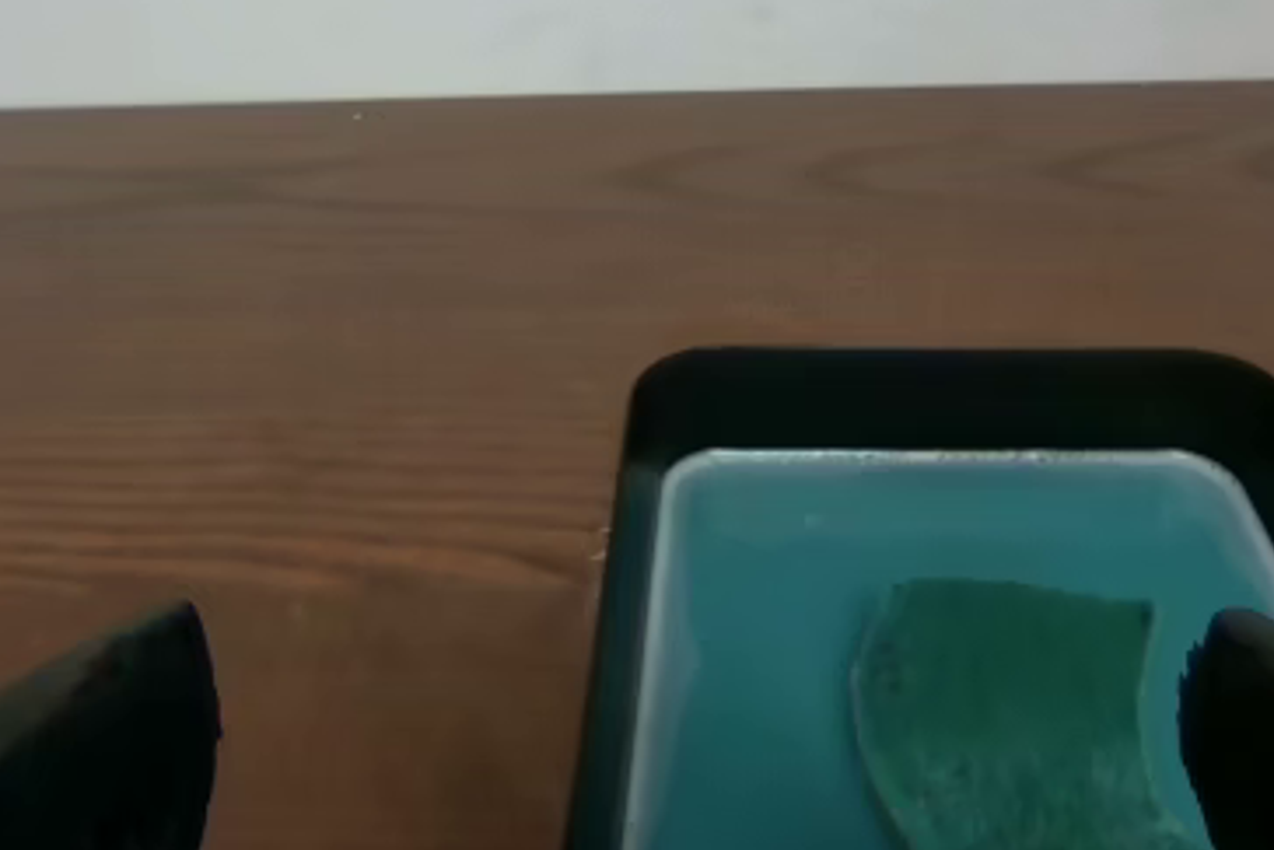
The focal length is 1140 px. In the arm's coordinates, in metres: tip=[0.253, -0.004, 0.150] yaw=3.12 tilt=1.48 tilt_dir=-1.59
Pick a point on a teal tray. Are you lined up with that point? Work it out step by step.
Teal tray: at (747, 680)
Going straight down, the gripper lands: below the picture
Offset right in the picture: about 0.008 m
Offset up in the picture: about 0.123 m
Picture right, in the arm's axes = (cos(yaw), sin(yaw)) = (cos(3.12), sin(3.12)) = (-1.000, 0.022)
Picture up, in the arm's axes = (-sin(yaw), cos(yaw)) = (-0.022, -1.000)
Move = offset right * picture right + offset up * picture up = 0.008 * (-1.000, 0.022) + 0.123 * (-0.022, -1.000) = (-0.011, -0.123) m
Goal = tip + move = (0.253, -0.004) + (-0.011, -0.123) = (0.242, -0.127) m
Length of the move = sqrt((-0.011)^2 + (-0.123)^2) = 0.123 m
Lined up (within 0.02 m)? 0.123 >= 0.02, so no
